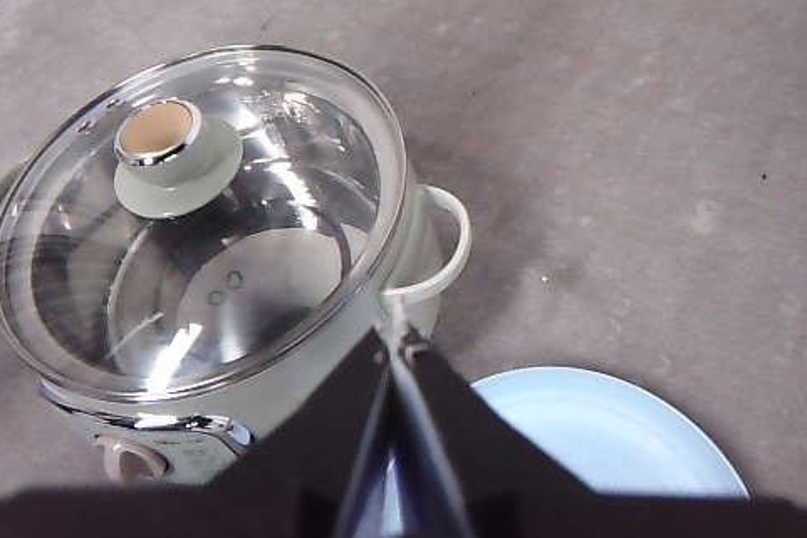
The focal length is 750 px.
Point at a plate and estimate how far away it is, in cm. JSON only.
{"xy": [599, 424], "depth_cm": 41.0}
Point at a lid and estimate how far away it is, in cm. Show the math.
Pixel: (210, 165)
Endpoints: (18, 351), (374, 90)
Size in the image = √((374 - 18)² + (351 - 90)²) = 441 px
Real size ≈ 20.9 cm
Depth = focal length × real size / size in the image = 750 × 20.9 / 441 = 35.5 cm
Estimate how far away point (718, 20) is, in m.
0.587
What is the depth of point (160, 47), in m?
0.684
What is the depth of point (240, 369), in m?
0.319
